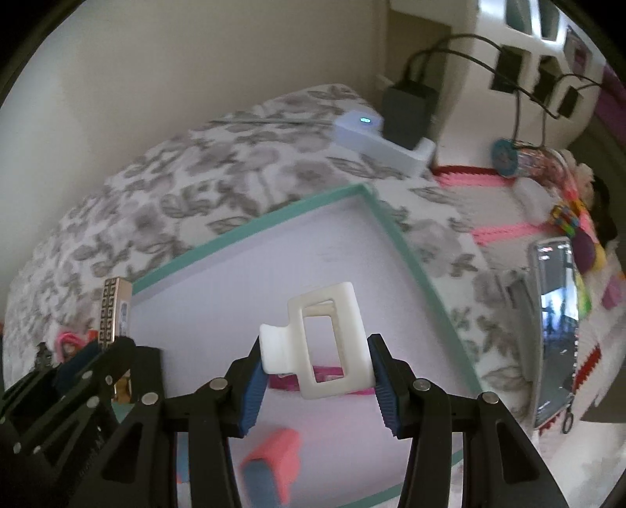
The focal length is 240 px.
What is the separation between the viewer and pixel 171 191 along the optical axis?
26.1cm

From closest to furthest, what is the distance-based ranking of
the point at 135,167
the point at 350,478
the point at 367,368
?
1. the point at 367,368
2. the point at 350,478
3. the point at 135,167

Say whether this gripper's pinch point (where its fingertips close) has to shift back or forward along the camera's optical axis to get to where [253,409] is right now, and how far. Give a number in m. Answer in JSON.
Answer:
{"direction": "back", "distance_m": 0.053}

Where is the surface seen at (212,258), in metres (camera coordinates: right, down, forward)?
(-0.094, -0.015, 0.202)

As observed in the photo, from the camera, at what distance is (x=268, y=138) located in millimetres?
278

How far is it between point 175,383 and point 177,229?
16.3 centimetres

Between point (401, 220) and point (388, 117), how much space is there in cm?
10.6

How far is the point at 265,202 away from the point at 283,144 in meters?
0.097

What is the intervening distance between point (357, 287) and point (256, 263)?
88mm

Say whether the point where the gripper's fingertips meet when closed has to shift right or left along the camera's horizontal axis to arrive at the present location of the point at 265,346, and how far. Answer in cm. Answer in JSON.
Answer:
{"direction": "left", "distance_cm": 2.3}

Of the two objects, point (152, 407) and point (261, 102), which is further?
point (261, 102)

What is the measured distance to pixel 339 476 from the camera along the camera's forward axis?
5.24 inches

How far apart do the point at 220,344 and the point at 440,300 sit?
17.1 cm

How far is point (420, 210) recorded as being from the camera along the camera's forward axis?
0.216m

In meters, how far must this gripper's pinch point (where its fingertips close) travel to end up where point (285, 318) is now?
0.061

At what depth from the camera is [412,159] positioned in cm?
21.5

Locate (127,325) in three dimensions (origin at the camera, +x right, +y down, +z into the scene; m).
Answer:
(-0.118, 0.031, 0.113)

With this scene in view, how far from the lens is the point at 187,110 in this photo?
321mm

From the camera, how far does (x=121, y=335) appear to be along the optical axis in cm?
10.4

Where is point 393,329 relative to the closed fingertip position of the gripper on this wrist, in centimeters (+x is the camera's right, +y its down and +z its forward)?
(5.7, 0.4, 4.4)

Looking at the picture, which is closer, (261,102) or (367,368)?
(367,368)

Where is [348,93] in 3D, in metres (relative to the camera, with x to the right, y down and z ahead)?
(0.053, -0.308, 0.319)

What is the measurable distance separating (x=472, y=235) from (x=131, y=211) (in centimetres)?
42.9

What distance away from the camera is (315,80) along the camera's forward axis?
351 millimetres

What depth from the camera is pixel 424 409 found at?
62 millimetres

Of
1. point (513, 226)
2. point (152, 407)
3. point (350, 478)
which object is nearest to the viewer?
point (152, 407)

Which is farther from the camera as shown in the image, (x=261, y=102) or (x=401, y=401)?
(x=261, y=102)
